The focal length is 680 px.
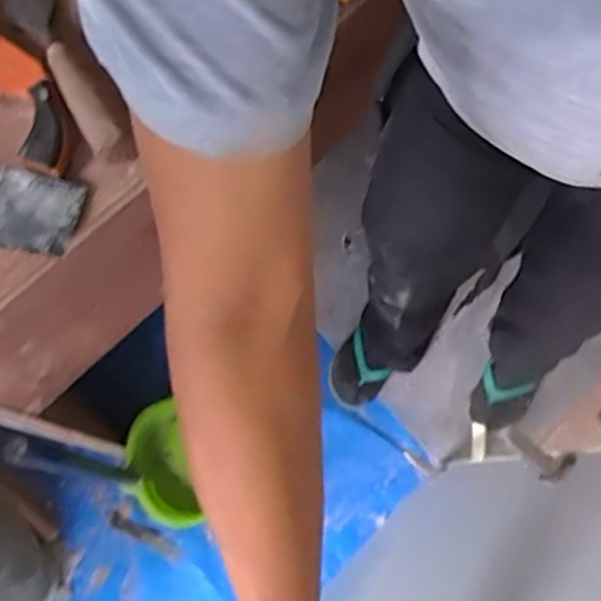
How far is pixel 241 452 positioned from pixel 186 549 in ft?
3.284

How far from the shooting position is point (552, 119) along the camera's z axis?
379mm

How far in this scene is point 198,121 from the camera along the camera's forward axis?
25.7 cm

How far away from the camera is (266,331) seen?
1.165 feet

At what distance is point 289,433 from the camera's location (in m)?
0.383

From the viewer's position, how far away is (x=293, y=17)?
24.5cm

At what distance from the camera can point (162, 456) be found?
4.273ft

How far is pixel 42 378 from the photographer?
79.2 centimetres

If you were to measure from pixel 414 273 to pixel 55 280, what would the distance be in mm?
381

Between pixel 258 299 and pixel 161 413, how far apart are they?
103.3 centimetres

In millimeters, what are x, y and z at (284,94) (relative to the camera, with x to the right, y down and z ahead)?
(-6, -78, 257)

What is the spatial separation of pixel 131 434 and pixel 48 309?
63.9 cm

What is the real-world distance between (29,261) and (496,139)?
414 millimetres

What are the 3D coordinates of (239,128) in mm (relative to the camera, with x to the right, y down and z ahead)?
(-23, -66, 259)

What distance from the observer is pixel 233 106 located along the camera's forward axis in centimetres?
25.3

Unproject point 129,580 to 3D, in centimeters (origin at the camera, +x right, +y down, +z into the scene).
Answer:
(-30.9, 51.3, 127.4)

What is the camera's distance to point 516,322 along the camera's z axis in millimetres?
1350

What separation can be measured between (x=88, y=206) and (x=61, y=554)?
88.6 centimetres
